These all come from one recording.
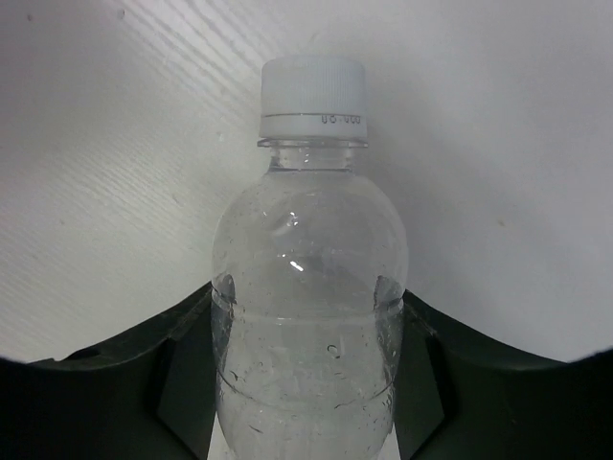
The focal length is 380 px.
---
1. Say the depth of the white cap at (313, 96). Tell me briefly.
Approximately 110mm.
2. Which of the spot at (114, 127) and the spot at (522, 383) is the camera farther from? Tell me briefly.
The spot at (114, 127) sits farther back.
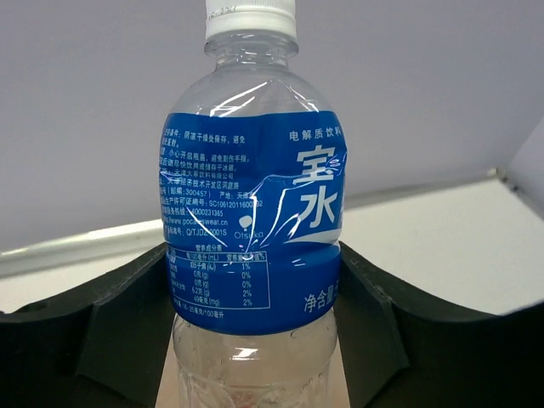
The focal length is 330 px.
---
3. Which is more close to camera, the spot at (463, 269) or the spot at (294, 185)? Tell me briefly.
The spot at (294, 185) is the nearer one.
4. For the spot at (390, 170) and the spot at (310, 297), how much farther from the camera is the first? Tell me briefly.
My estimate is 509mm.
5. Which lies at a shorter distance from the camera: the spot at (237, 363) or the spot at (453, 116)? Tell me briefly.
The spot at (237, 363), by the look of it.
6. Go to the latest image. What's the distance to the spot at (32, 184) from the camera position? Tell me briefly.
Roughly 431mm.
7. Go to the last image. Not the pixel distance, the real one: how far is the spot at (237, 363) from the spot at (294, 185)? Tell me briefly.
Roughly 69mm.
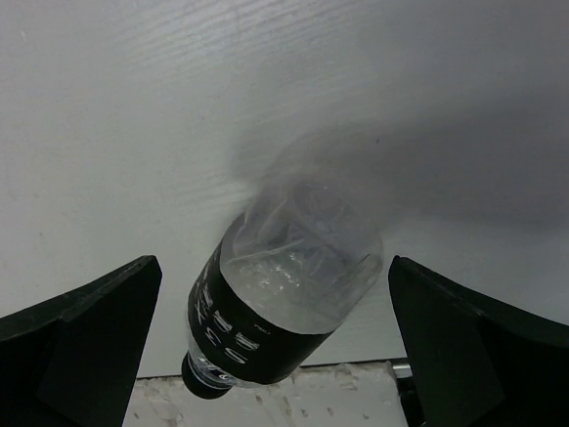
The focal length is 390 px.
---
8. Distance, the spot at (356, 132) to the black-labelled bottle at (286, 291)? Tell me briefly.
Roughly 71mm.
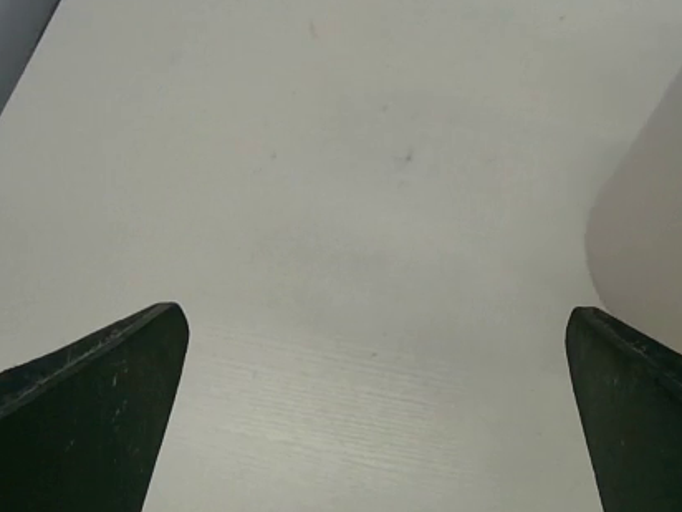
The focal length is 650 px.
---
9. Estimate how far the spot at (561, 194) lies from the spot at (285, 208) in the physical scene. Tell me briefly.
Around 194mm, point to point.
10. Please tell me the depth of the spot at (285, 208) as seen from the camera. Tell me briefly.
It's about 445mm away.
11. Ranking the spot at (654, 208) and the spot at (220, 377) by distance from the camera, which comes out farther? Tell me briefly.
The spot at (220, 377) is deeper.
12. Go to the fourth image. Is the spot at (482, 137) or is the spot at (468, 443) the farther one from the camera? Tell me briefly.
The spot at (482, 137), it's more distant.
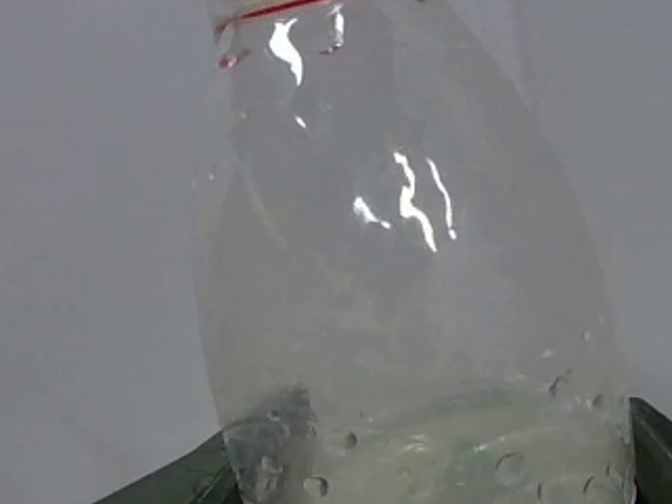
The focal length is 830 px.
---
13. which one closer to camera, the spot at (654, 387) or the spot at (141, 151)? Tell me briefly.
It looks like the spot at (141, 151) is nearer.
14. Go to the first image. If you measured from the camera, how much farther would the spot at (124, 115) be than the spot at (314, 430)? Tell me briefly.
Approximately 65mm.
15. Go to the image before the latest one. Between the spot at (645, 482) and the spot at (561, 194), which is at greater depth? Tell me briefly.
That would be the spot at (561, 194).
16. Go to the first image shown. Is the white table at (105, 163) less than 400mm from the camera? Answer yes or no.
yes
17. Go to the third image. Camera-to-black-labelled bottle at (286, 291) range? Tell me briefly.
It's roughly 147mm from the lens.
